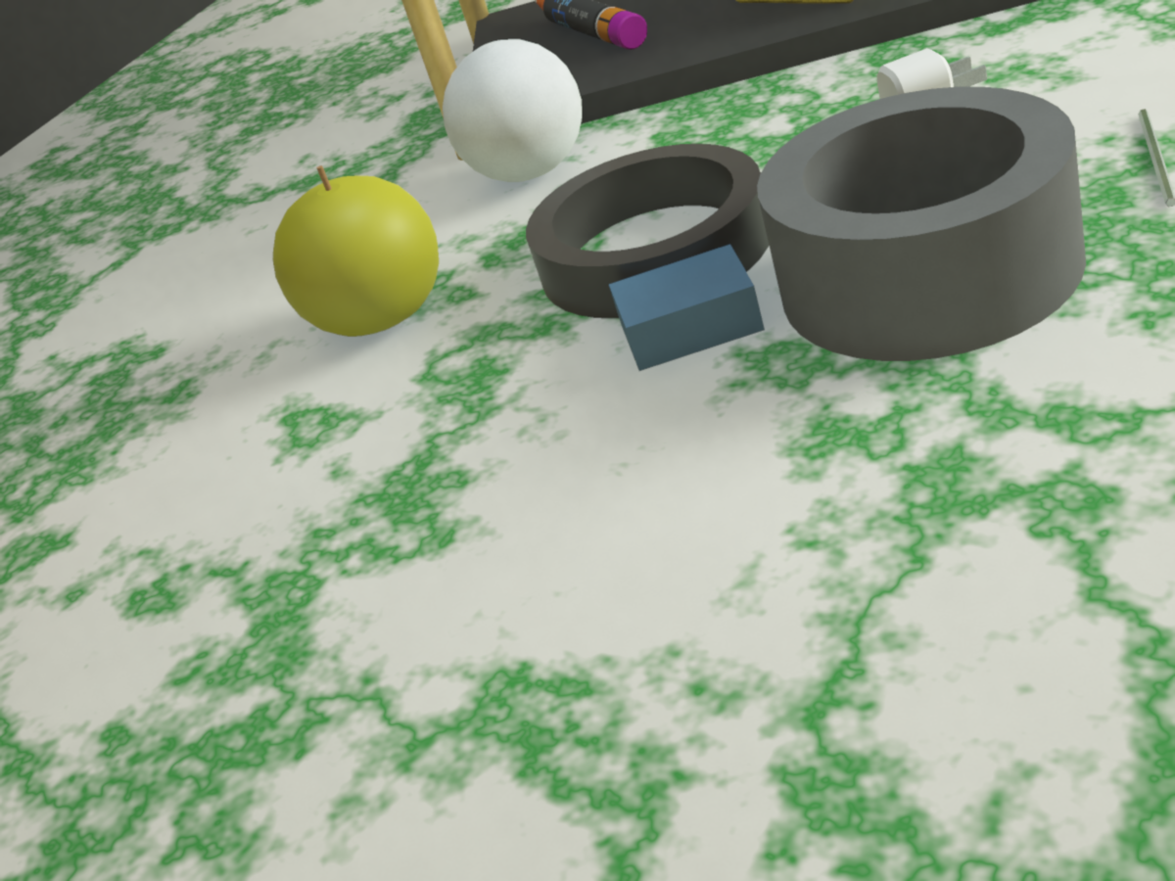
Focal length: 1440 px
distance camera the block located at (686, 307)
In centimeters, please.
Approximately 51.5 cm.
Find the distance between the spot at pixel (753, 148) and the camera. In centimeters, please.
Maybe 65.0 cm.
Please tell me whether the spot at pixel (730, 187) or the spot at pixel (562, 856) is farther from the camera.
Looks like the spot at pixel (730, 187).
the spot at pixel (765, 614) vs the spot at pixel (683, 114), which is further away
I'd go with the spot at pixel (683, 114).
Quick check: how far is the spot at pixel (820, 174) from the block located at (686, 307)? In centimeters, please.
The distance is about 7.1 cm.
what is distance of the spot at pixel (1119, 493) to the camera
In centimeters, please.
The spot at pixel (1119, 493) sits about 40.6 cm away.
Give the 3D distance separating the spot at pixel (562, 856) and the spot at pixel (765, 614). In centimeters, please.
~9.3 cm
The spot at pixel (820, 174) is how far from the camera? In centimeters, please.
It's roughly 52.6 cm from the lens.
